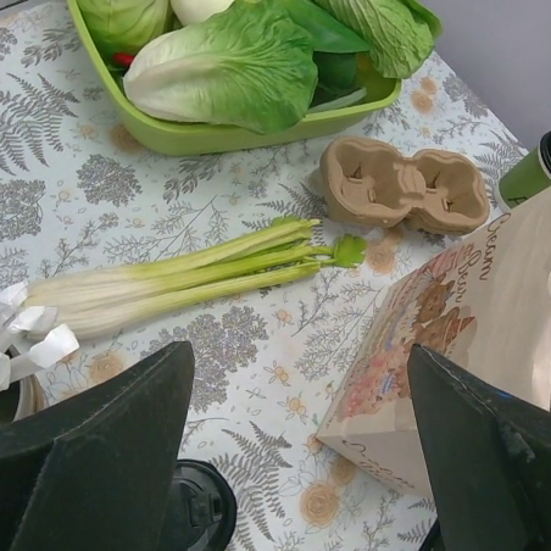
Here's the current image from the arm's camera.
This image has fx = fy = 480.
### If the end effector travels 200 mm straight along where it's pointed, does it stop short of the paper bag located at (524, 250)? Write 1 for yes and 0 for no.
0

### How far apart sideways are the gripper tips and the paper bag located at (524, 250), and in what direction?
Should be 13.5 cm to the right.

